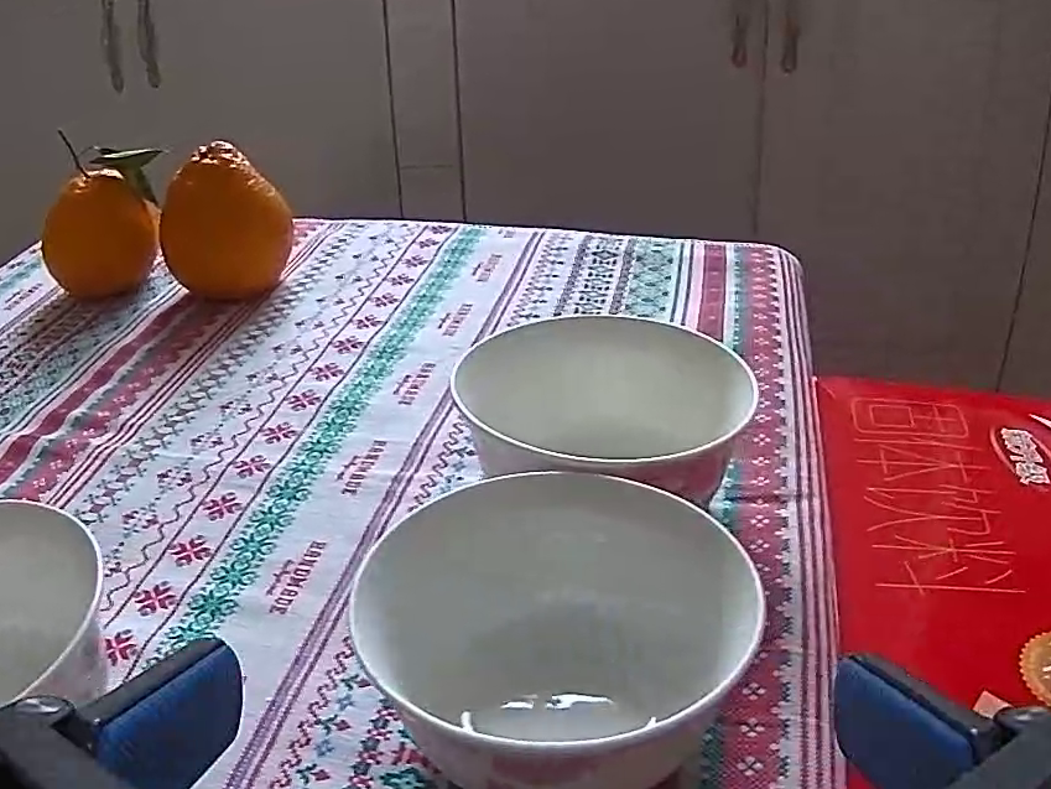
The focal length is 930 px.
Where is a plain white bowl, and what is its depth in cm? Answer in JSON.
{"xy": [630, 398], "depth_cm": 37.4}
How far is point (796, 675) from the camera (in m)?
0.276
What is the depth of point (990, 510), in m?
0.361
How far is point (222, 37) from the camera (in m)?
1.087
